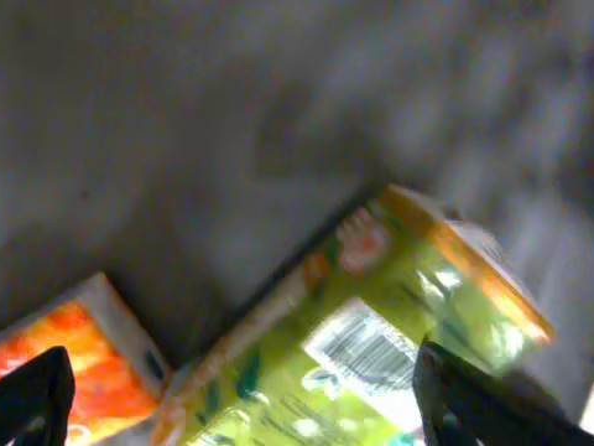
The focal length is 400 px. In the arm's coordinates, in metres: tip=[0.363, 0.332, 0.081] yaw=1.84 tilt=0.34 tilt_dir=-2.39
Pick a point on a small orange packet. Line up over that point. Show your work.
Small orange packet: at (89, 323)
Spot straight below the gripper: (258, 322)
Offset right in the picture ≈ -0.060 m
Offset up in the picture ≈ -0.007 m
Picture right, in the arm's axes = (cos(yaw), sin(yaw)) = (cos(1.84), sin(1.84)) = (-0.266, 0.964)
Picture up, in the arm's axes = (-sin(yaw), cos(yaw)) = (-0.964, -0.266)
Move = offset right × picture right + offset up × picture up = -0.060 × (-0.266, 0.964) + (-0.007) × (-0.964, -0.266) = (0.023, -0.056) m
Target = tip + move = (0.363, 0.332) + (0.023, -0.056) = (0.386, 0.276) m
Distance to move = √(0.023² + (-0.056)²) = 0.061 m
Already lined up (within 0.02 m)? 0.061 ≥ 0.02, so no
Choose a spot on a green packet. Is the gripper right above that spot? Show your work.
Green packet: at (301, 382)
Spot straight below the gripper: (258, 322)
Offset right in the picture ≈ 0.014 m
Offset up in the picture ≈ -0.010 m
Picture right, in the arm's axes = (cos(yaw), sin(yaw)) = (cos(1.84), sin(1.84)) = (-0.266, 0.964)
Picture up, in the arm's axes = (-sin(yaw), cos(yaw)) = (-0.964, -0.266)
Move = offset right × picture right + offset up × picture up = 0.014 × (-0.266, 0.964) + (-0.010) × (-0.964, -0.266) = (0.006, 0.016) m
Target = tip + move = (0.363, 0.332) + (0.006, 0.016) = (0.369, 0.348) m
Distance to move = √(0.006² + 0.016²) = 0.017 m
Lined up (within 0.02 m)? 0.017 < 0.02, so yes
